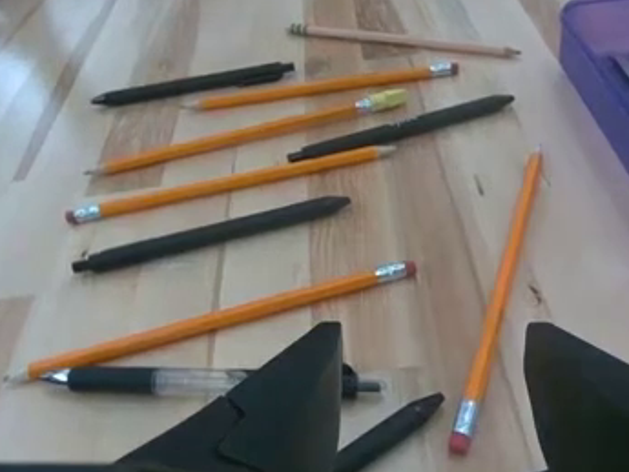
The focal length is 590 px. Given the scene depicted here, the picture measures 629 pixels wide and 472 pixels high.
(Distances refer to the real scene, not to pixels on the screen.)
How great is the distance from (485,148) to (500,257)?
0.086 meters

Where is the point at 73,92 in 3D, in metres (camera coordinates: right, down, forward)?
(-0.175, -0.106, 0.458)

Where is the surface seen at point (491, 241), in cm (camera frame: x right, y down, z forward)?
(8.7, 0.3, 28.2)

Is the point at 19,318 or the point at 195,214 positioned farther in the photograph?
the point at 195,214

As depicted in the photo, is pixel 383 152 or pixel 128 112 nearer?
pixel 383 152

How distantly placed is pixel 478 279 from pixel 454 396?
6.2cm

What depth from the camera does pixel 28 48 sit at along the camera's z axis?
0.526m

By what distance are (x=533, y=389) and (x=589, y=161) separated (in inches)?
9.89

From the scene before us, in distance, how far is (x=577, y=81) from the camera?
1.161 ft

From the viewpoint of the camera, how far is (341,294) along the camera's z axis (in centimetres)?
27.4

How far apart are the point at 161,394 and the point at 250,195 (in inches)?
4.94

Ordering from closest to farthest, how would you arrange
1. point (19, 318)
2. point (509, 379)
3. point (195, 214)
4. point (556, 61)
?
point (509, 379) → point (19, 318) → point (195, 214) → point (556, 61)

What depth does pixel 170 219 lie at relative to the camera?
0.333 meters

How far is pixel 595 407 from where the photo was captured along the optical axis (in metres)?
0.075

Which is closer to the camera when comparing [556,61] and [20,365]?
[20,365]

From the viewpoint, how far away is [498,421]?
0.217 metres

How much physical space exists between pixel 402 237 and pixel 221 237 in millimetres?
92

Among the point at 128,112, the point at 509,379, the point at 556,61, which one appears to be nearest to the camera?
the point at 509,379

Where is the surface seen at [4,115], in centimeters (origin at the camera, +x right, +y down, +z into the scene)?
(-21.7, -8.5, 44.5)

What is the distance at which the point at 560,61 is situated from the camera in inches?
14.98

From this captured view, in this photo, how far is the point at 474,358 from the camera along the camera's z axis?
23.8cm

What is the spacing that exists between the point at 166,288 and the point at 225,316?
41mm

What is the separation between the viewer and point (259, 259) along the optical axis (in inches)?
11.81
